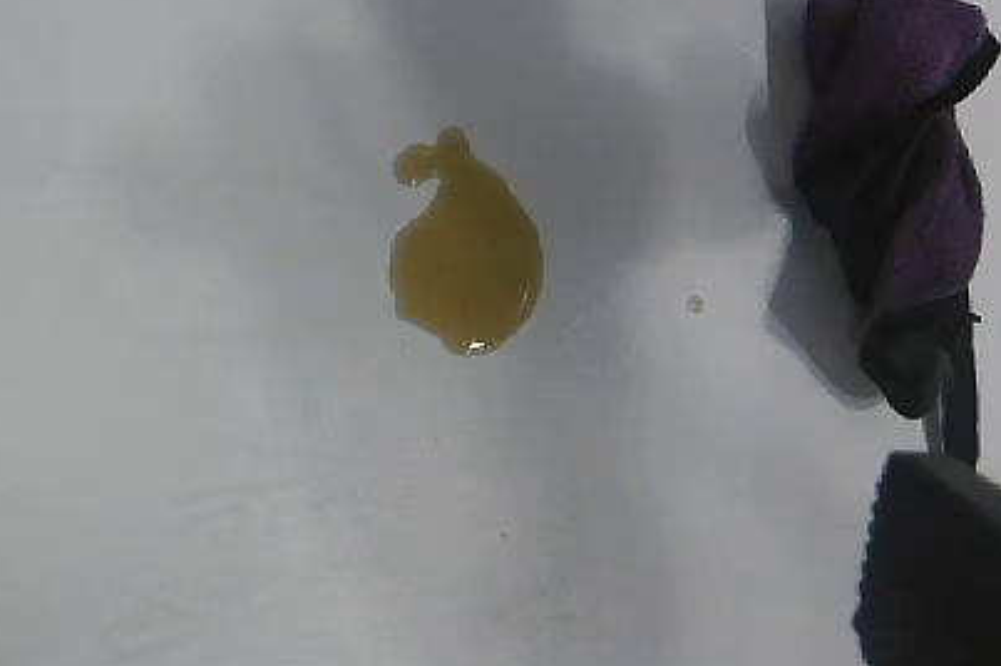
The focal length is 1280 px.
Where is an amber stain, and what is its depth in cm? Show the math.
Pixel: (470, 259)
Endpoints: (466, 142), (466, 354)
Apparent span = 354 - 142 = 212 px
Actual span ≈ 5.6 cm
Distance from the camera = focal length * actual span / apparent span = 1280 * 5.6 / 212 = 33.8 cm
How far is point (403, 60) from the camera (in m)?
0.328
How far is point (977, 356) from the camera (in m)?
0.418
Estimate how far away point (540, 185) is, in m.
0.347
